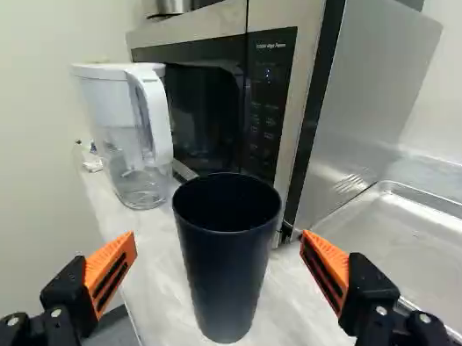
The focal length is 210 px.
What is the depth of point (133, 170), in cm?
38.6
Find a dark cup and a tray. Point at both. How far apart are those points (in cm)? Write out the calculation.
Dark cup: at (226, 273), depth ≈ 15.8 cm
Tray: at (419, 225), depth ≈ 37.8 cm
Gap in the image plane ≈ 36.5 cm
Depth gap = 37.8 − 15.8 = 22.0 cm
Total distance = √(gap in the image plane² + depth gap²) = √(36.5² + 22.0²) = 42.6 cm
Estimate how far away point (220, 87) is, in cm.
28.3
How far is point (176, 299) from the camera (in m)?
0.273
